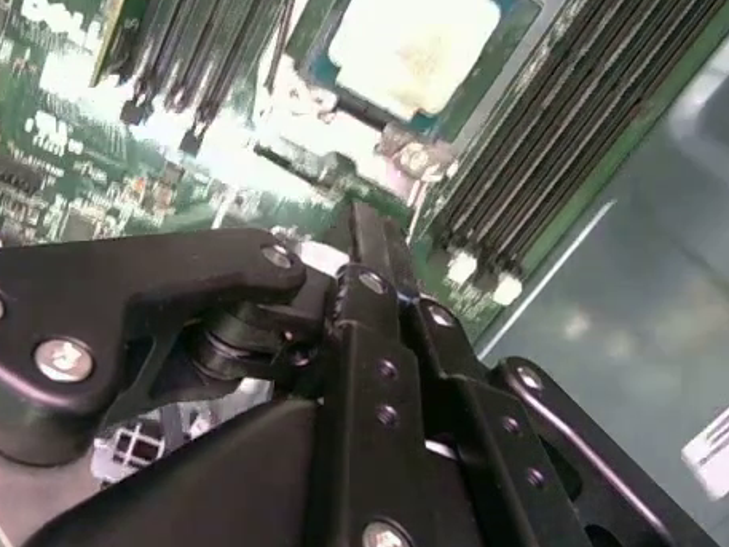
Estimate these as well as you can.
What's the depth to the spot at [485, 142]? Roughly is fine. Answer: 23 centimeters.
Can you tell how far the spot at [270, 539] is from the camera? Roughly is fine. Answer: 6 centimeters.
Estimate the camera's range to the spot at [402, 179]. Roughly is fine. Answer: 23 centimeters.
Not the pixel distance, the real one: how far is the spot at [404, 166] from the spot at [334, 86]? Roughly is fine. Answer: 4 centimeters.
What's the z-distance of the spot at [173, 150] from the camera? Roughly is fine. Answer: 22 centimeters.
